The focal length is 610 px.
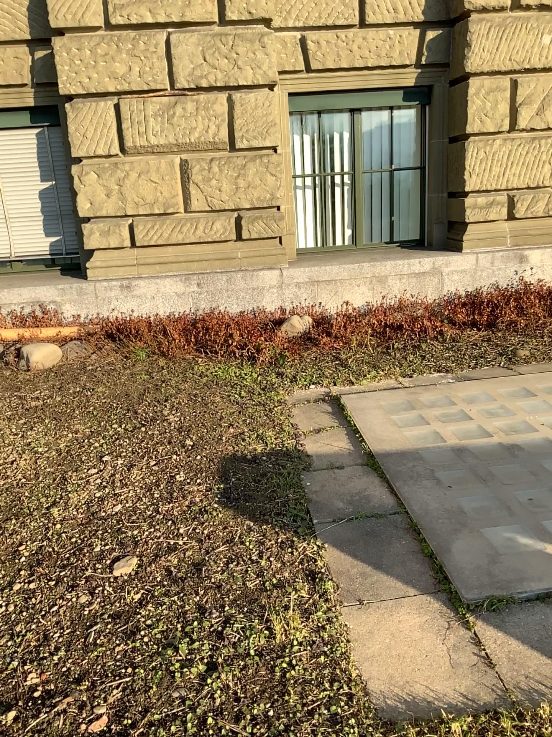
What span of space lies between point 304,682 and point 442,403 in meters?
2.26

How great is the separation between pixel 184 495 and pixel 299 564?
753mm

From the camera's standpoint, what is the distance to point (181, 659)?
1.81 m

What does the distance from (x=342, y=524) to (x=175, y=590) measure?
75 centimetres

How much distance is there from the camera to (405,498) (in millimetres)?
2674

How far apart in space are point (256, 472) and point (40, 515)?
101 cm

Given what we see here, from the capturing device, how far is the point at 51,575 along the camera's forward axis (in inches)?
88.7

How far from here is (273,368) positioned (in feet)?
15.1

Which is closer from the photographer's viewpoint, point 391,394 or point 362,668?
point 362,668

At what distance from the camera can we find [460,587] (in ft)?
6.82

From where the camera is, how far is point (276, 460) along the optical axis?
3158mm

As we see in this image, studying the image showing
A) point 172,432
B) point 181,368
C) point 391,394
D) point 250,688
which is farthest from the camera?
point 181,368

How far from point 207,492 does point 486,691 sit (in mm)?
1488

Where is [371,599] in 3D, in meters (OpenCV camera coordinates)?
(0.33, 0.81, 2.09)

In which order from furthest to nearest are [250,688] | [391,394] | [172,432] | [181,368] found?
1. [181,368]
2. [391,394]
3. [172,432]
4. [250,688]

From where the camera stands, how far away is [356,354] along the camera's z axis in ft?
15.9

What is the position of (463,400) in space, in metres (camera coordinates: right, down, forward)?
(1.14, 0.24, 3.71)

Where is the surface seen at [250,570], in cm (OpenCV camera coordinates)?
(-9, 77, 224)

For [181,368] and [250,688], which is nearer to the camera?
[250,688]

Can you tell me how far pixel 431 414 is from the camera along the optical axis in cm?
353

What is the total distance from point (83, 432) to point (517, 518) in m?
2.40

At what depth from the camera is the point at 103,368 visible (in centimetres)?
475

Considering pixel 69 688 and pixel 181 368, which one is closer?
pixel 69 688
